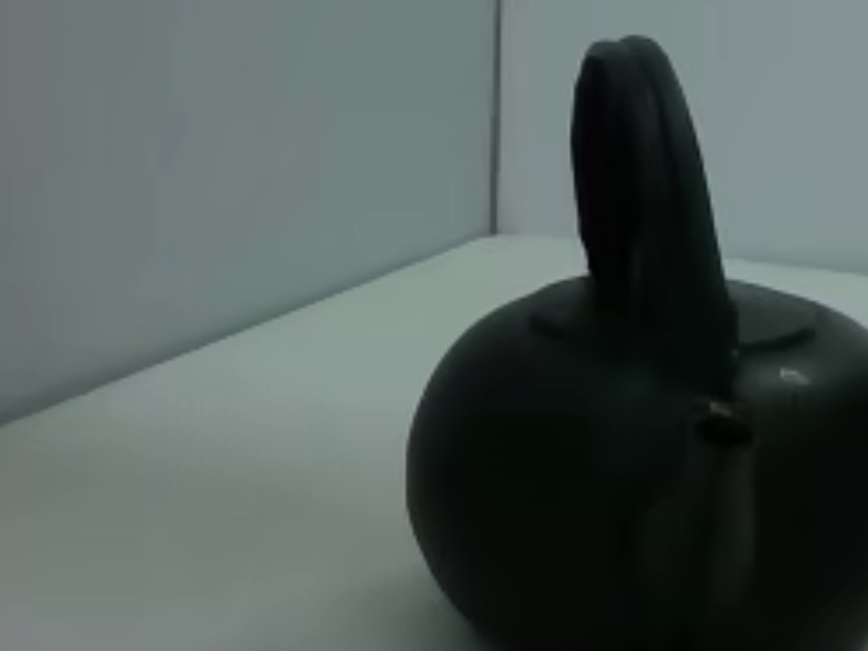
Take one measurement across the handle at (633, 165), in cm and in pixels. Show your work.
Actual size ≈ 8.5 cm
Opposite edges: (606, 42), (683, 383)
Size in pixels = √((683 − 606)² + (383 − 42)²) = 350 px
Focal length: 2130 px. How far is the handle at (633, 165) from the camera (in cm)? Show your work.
Distance = focal length × actual size / size in pixels = 2130 × 8.5 / 350 = 51.7 cm
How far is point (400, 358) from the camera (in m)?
0.830
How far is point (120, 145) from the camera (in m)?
0.781
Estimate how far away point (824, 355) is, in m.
0.516
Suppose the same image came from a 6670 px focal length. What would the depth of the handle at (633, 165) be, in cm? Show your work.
Distance = focal length × actual size / size in pixels = 6670 × 8.5 / 350 = 162.0 cm
